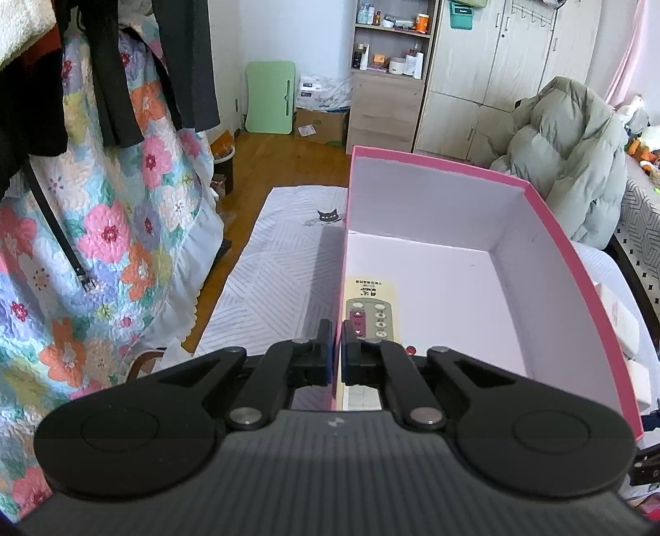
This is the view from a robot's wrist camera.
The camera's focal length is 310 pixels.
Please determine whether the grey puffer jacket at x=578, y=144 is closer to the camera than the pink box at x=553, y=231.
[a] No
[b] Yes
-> [a]
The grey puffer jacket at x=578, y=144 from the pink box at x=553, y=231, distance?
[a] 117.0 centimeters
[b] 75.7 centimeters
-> [b]
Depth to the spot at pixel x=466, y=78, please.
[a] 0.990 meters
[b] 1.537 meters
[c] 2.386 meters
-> [b]
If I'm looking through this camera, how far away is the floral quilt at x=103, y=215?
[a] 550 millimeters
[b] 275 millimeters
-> [a]
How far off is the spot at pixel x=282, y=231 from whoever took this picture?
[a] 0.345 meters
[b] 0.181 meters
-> [a]
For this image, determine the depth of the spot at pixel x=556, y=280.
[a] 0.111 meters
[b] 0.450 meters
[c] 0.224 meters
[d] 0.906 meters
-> [c]
